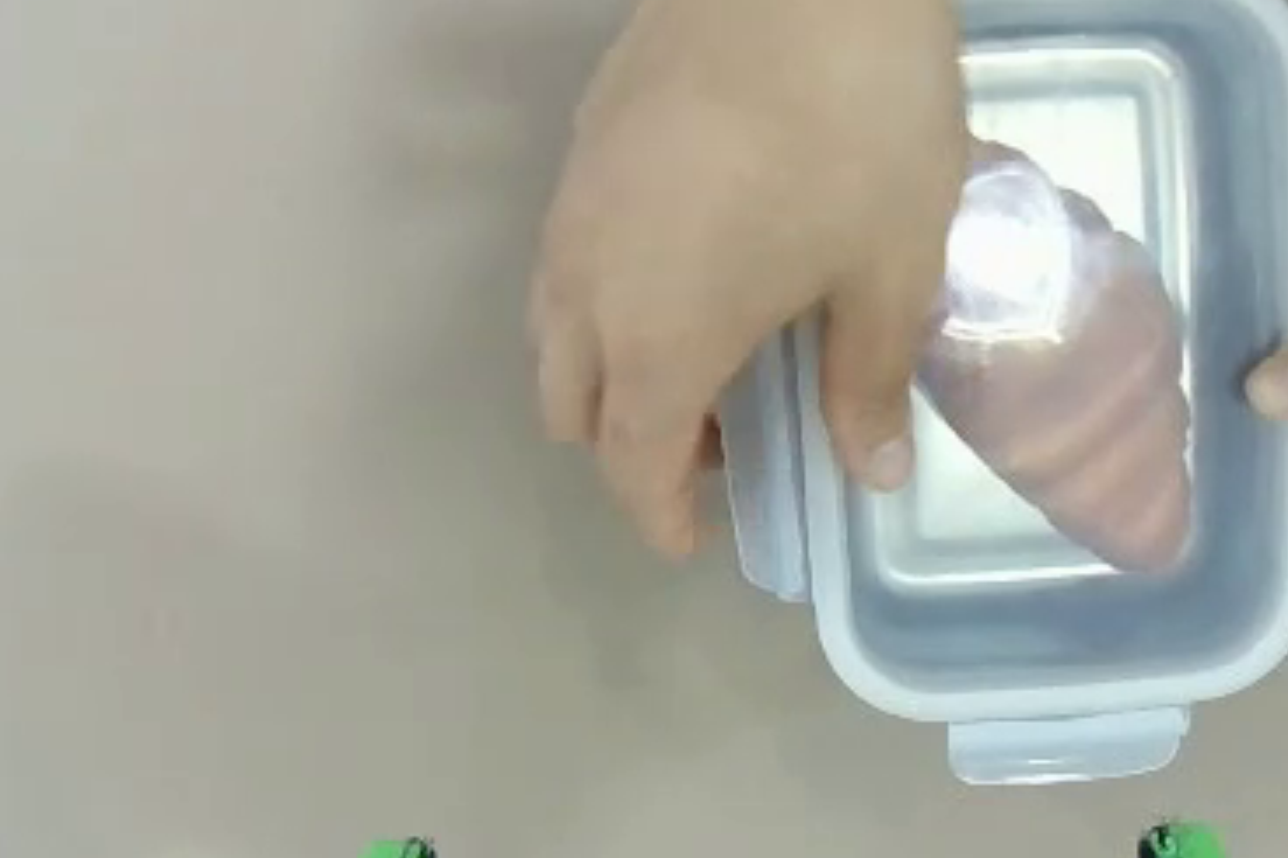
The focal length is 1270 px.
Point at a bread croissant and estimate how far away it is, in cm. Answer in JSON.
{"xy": [1097, 390], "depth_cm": 31.2}
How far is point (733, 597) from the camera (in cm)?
38.5
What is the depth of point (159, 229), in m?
0.361
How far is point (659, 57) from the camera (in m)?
0.243
